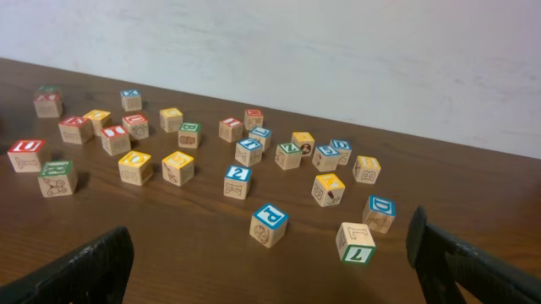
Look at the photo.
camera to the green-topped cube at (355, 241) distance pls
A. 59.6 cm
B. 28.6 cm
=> B
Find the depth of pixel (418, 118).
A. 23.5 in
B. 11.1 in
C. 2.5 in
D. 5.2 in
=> A
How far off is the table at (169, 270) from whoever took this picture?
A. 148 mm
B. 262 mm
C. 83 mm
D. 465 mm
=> B
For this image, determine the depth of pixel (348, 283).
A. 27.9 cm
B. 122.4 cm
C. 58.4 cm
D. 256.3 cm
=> A
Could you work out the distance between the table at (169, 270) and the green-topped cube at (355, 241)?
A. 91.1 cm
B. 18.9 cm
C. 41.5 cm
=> B
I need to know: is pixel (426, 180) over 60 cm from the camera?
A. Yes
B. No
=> B
